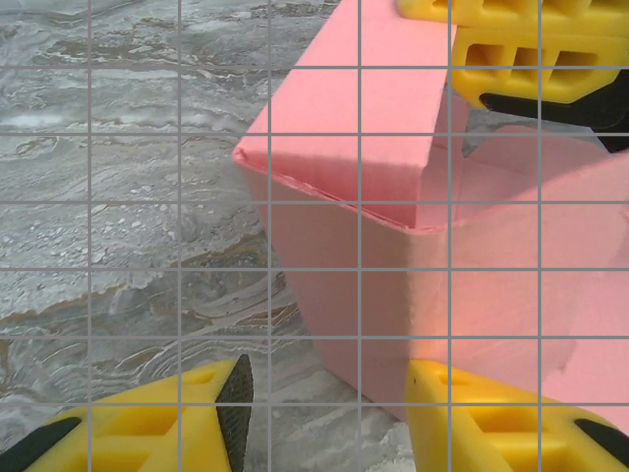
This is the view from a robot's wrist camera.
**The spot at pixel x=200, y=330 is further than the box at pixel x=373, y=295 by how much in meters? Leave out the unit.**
0.073

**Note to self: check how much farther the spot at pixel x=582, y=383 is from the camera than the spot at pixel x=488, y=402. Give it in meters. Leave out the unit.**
0.081

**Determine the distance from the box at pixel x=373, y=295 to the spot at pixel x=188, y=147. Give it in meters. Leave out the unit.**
0.176

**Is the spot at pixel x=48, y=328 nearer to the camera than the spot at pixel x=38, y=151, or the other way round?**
spot at pixel x=48, y=328

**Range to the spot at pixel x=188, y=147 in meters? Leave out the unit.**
0.222

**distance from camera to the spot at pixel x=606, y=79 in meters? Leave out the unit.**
0.105

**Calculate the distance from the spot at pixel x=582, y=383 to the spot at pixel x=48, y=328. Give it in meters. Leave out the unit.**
0.213

